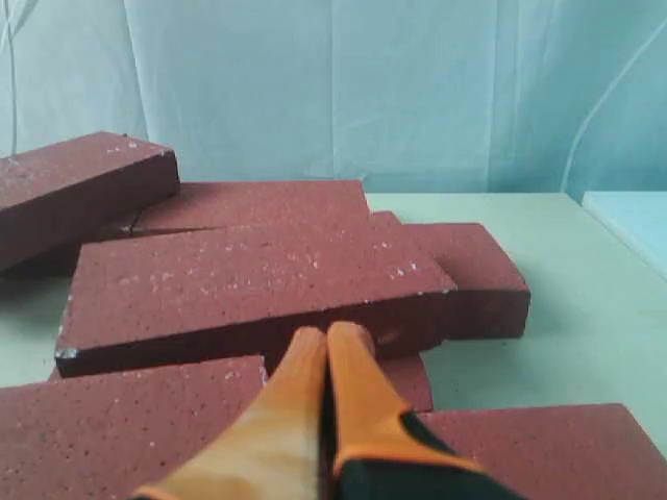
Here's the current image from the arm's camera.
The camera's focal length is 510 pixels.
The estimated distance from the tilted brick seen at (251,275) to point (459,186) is 45.2 centimetres.
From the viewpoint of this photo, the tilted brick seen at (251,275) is 34.3 centimetres away.
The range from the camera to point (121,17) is 61.3 centimetres.
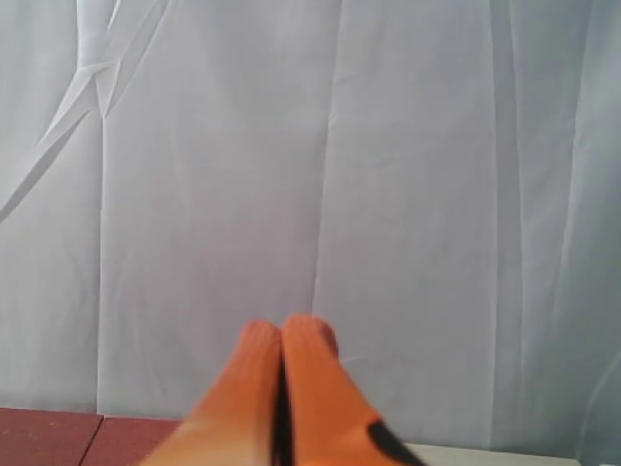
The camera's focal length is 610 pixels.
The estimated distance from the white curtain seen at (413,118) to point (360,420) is 61.2 centimetres.
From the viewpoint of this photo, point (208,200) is 68.4 centimetres away.
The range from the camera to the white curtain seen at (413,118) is 66.7 centimetres.
